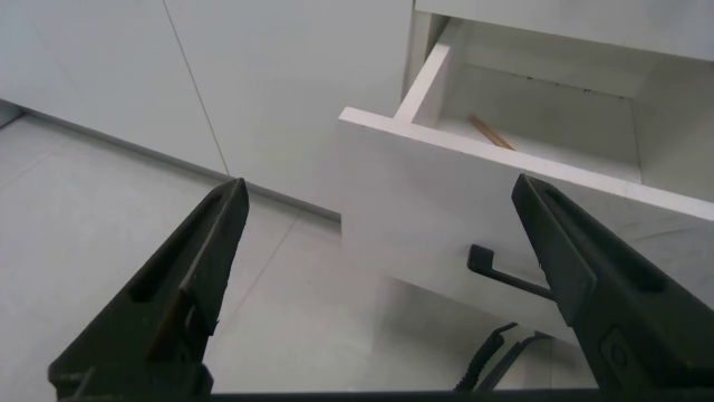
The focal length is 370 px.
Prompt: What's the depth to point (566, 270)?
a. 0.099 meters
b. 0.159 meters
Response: a

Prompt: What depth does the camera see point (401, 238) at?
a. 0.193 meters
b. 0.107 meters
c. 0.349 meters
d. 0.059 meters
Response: c

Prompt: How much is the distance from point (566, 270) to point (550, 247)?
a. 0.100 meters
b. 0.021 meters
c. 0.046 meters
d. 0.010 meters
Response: d

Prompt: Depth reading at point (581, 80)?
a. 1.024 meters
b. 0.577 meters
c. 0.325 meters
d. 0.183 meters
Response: b

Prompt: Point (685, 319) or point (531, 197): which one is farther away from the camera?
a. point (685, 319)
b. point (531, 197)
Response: b

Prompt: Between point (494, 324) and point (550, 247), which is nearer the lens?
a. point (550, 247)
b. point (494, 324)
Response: a

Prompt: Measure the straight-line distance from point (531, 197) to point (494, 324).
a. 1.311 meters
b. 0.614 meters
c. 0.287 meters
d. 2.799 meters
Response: b

